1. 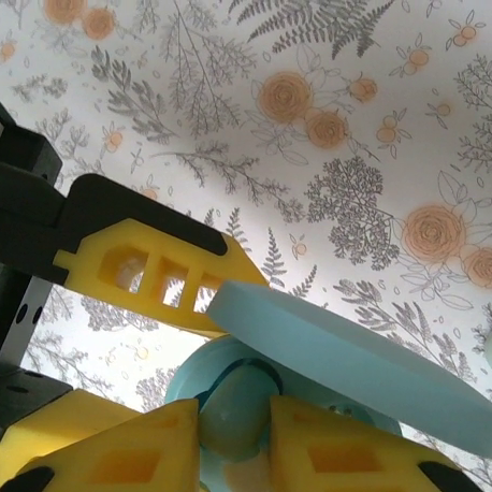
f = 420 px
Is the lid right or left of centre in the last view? Right.
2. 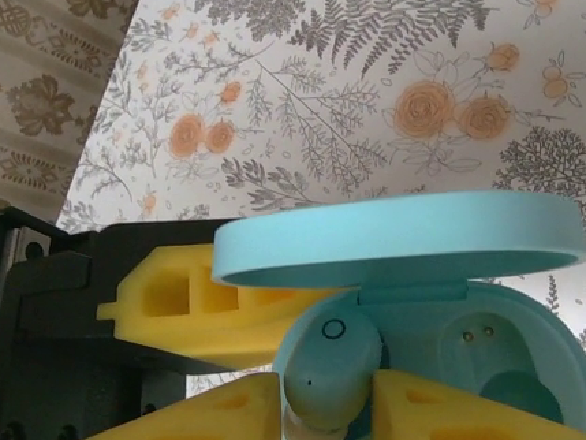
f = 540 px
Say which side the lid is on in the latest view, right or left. Right.
